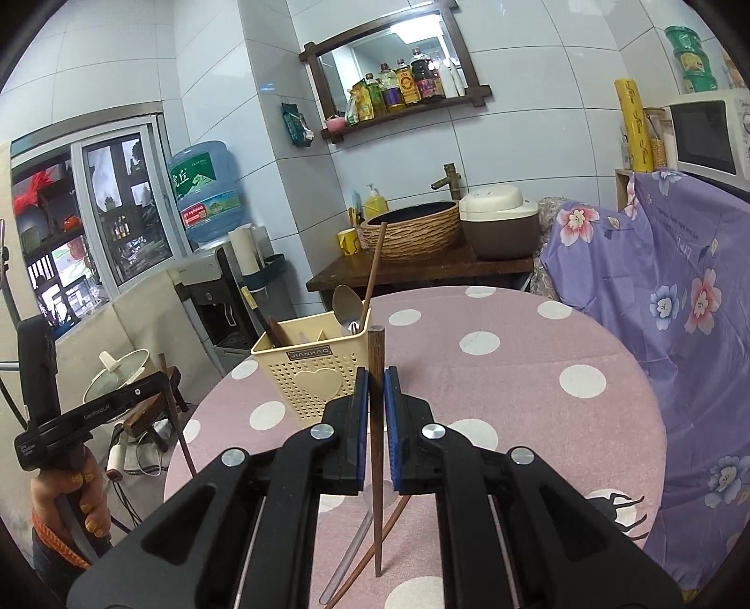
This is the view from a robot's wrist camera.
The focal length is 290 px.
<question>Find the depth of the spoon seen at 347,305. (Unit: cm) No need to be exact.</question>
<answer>34</answer>
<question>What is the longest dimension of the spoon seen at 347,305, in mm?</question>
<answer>51</answer>
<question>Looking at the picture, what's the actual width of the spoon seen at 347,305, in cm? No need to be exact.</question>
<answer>3</answer>
